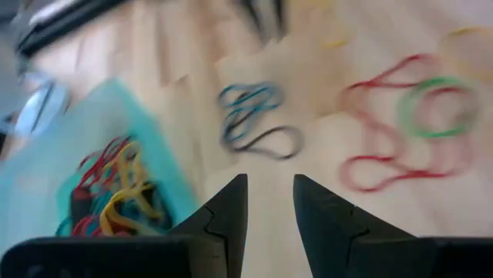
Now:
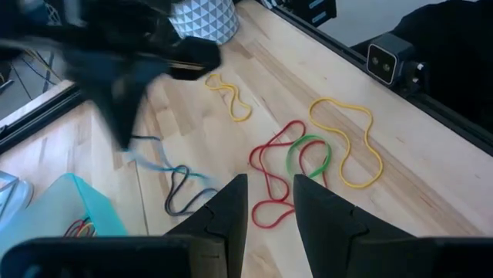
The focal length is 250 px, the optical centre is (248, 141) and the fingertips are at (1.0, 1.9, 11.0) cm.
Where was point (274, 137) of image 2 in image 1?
[384, 73]
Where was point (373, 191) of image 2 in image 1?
out of view
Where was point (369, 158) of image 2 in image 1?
out of view
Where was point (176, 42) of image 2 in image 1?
out of view
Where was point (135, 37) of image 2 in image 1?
out of view
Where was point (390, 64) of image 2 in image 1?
out of view
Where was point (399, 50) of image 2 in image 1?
out of view
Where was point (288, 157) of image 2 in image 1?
[404, 103]
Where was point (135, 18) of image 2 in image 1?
out of view
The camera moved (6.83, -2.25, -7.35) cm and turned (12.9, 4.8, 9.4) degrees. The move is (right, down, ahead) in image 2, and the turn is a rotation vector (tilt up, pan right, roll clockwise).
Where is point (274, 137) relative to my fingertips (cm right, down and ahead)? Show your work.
Match in image 1: (384, 73)
Lens distortion: small
Corrected for the turn = (384, 73) rotated by (-12.9, -4.8, -9.4) degrees = (346, 114)
Disparity in x = 346 − 274 = 72 px
Pixels from centre = 346 − 248 = 98 px
Depth = (focal length × move right − pixels from centre × move ahead) / disparity = (250 × 6.83 − 98 × (-7.35)) / 72 = (1707.5 − (-720.3)) / 72 = 2427.8 / 72 = 33.7 cm
Right of the camera = (x − centre x) × depth / focal length = (274 − 248) × 33.7 / 250 = 3.5 cm
Down from the camera = (y − centre y) × depth / focal length = (137 − 141) × 33.7 / 250 = -0.5 cm
From the fingertips = (right, down, depth) − fingertips = (3.5, -0.5, 33.7) − (1.0, 1.9, 11.0) = (2.5, -2.4, 22.7) cm
If I closed now, would that point be between the fingertips? no
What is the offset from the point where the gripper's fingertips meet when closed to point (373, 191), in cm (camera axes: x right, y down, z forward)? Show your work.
Match in image 1: out of view, so can't triangulate
Estimated depth ≈ 25.5 cm
Right of the camera = (x − centre x) × depth / focal length = (373 − 248) × 25.5 / 250 = 12.8 cm
Down from the camera = (y − centre y) × depth / focal length = (191 − 141) × 25.5 / 250 = 5.1 cm
From the fingertips = (right, down, depth) − fingertips = (12.8, 5.1, 25.5) − (1.0, 1.9, 11.0) = (11.8, 3.2, 14.5) cm
If I closed now, would that point be between the fingertips? no
